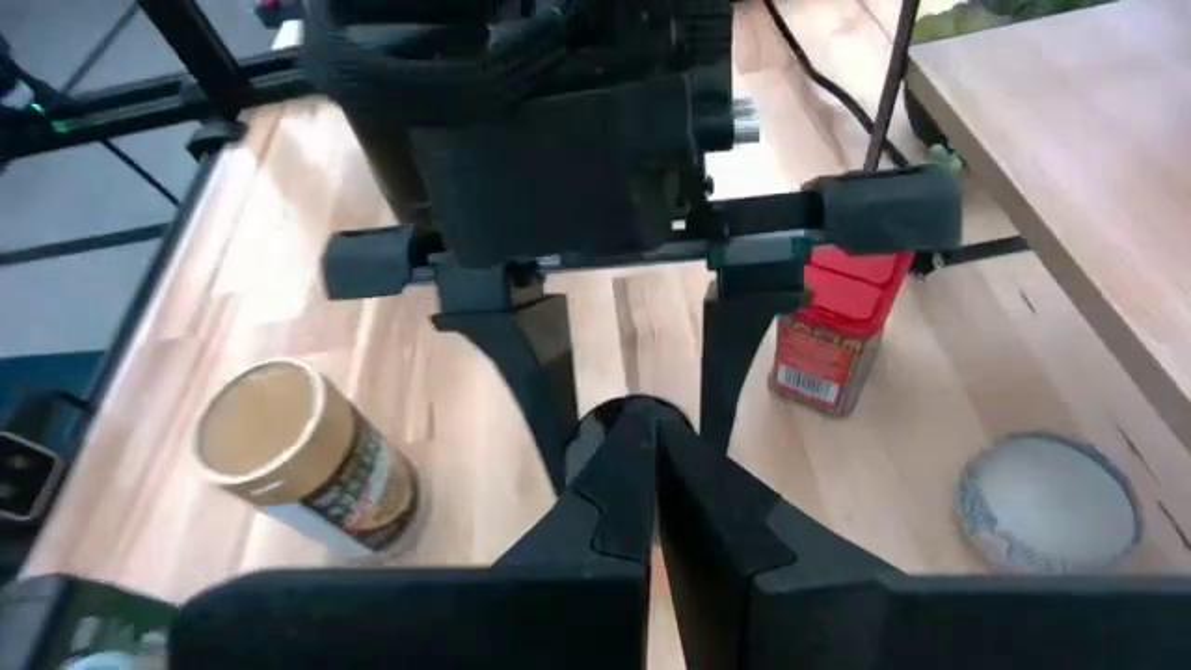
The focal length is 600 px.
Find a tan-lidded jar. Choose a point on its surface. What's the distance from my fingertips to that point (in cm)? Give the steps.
Where the fingertips would meet: at (656, 441), depth ≈ 10.9 cm
Tan-lidded jar: at (291, 449), depth ≈ 22.9 cm
Ahead = object depth − fingertip depth = 22.9 − 10.9 = 12.0 cm
Right of the fingertips ≈ -12.8 cm
Down from the fingertips ≈ 2.4 cm
Distance = √(ahead² + right² + down²) = √(12.0² + (-12.8)² + 2.4²) = 17.7 cm
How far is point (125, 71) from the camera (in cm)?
253.4
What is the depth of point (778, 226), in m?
0.171
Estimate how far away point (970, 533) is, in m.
0.257
